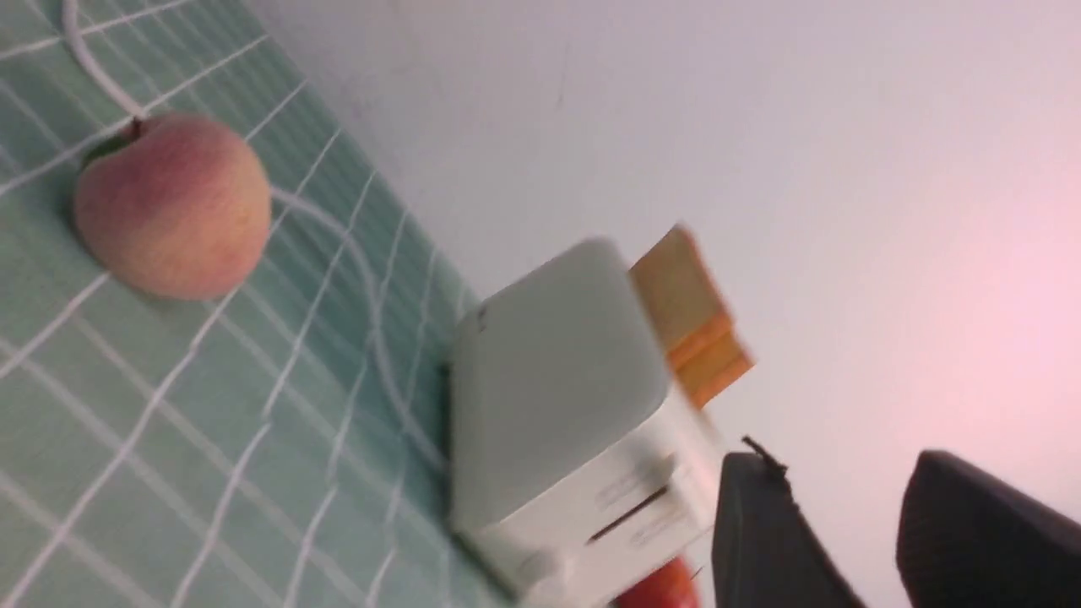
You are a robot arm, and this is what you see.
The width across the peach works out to 76 mm.
